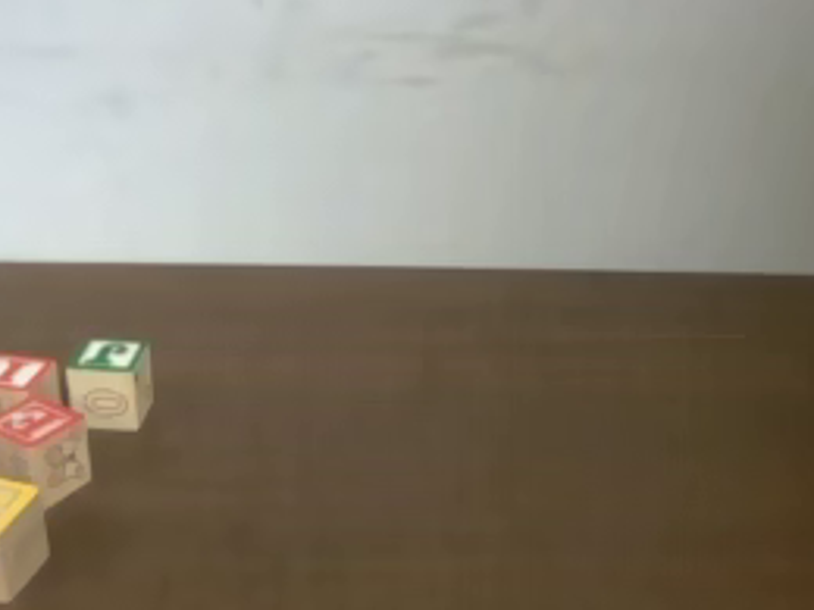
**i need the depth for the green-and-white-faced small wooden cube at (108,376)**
~44.7 cm.

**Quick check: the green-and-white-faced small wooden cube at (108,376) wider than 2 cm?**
Yes.

